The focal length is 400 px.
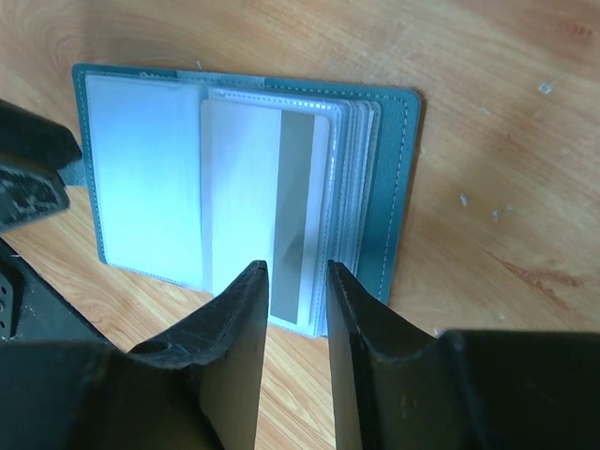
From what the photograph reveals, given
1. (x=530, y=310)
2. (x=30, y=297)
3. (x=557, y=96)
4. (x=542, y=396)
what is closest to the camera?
(x=542, y=396)

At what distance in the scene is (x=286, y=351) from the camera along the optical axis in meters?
0.197

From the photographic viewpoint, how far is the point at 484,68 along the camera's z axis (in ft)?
0.397

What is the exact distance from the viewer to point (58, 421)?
0.030 m

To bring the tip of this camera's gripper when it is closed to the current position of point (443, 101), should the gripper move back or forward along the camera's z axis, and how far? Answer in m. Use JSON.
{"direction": "back", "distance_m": 0.020}

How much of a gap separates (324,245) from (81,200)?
165 mm

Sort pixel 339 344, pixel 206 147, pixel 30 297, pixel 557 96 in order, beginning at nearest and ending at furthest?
pixel 339 344 → pixel 557 96 → pixel 206 147 → pixel 30 297

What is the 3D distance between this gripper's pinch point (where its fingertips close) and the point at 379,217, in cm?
4.2

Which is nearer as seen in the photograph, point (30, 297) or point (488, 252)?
point (488, 252)

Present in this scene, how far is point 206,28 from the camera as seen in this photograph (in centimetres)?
16.1

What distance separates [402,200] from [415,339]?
0.075 m

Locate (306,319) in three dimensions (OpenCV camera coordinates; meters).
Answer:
(0.002, 0.039, 0.167)

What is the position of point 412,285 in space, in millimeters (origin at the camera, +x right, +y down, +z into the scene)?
(43, 23, 155)

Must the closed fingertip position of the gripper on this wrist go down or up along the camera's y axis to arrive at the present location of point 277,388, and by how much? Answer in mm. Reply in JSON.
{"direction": "down", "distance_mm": 68}

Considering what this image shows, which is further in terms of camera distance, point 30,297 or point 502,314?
point 30,297

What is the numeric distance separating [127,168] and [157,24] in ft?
0.209

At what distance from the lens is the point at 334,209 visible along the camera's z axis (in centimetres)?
14.6

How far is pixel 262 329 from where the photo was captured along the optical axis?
122 millimetres

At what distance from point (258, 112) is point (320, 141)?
0.025 m

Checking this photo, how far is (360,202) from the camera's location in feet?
0.478

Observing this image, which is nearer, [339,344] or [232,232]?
[339,344]

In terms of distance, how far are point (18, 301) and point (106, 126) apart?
0.207m

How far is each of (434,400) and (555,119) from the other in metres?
0.110

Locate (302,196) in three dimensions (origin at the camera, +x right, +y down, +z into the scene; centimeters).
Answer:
(0.1, -1.1, 14.9)

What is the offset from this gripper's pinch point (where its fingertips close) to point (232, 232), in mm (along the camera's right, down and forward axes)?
(-21, -14, 19)

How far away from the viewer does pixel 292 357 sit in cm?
19.6

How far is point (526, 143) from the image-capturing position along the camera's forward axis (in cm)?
12.2
